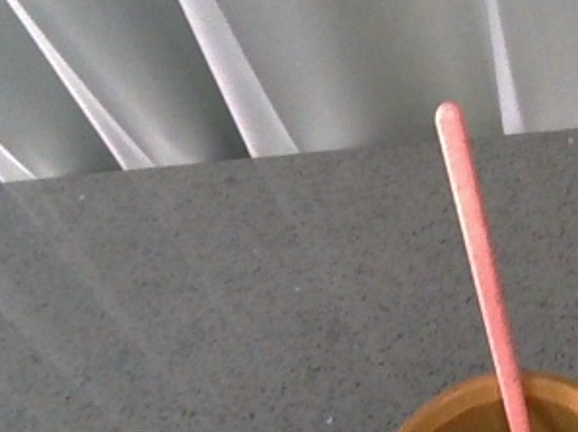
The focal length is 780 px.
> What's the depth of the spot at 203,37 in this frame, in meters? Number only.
0.541
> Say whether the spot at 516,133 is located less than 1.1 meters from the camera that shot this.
Yes.
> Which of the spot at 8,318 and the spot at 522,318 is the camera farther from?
spot at 8,318
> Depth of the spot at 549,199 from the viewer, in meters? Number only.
0.475
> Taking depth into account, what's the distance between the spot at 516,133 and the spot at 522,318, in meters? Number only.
0.171
